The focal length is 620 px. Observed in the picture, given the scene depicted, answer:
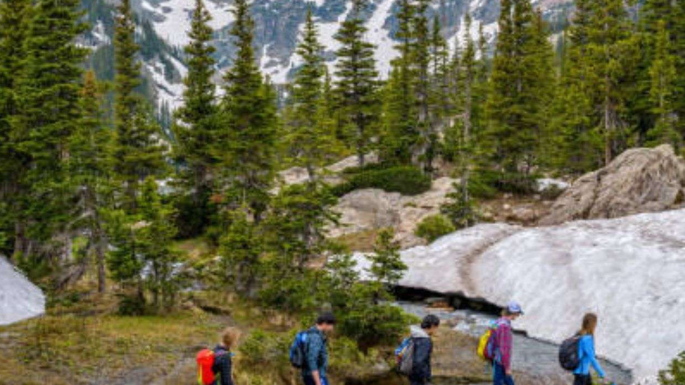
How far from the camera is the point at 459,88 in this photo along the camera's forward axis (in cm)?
6707

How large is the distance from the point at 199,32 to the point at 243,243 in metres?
20.6

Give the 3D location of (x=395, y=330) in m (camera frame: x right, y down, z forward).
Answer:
(1.65, 4.29, 19.60)

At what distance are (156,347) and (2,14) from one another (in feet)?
70.3

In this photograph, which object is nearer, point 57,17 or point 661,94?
point 57,17

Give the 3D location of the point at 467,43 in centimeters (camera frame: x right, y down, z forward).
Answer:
(1449, -1738, 7122)

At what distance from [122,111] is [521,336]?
32.4m

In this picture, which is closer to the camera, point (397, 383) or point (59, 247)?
point (397, 383)

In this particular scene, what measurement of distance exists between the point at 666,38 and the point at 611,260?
20.0m

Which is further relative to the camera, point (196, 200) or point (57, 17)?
point (196, 200)

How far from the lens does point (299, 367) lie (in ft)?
33.2

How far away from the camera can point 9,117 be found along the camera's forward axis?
28.2 metres

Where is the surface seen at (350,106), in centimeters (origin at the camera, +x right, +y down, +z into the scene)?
(65, -671, 4804)

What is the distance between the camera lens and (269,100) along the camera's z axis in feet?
112

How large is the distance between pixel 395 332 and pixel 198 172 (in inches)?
924

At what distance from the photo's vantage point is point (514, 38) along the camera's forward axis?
150 ft

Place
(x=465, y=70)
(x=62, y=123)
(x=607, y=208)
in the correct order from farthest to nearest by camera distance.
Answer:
(x=465, y=70), (x=607, y=208), (x=62, y=123)

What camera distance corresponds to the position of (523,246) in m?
26.1

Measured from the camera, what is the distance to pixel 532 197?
43628 mm

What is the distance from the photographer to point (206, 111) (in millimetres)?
39965

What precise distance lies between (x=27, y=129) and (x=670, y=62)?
33520 millimetres

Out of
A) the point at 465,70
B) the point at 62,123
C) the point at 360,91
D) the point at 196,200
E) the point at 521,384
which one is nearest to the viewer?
the point at 521,384

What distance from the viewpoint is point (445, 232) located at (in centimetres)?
3258
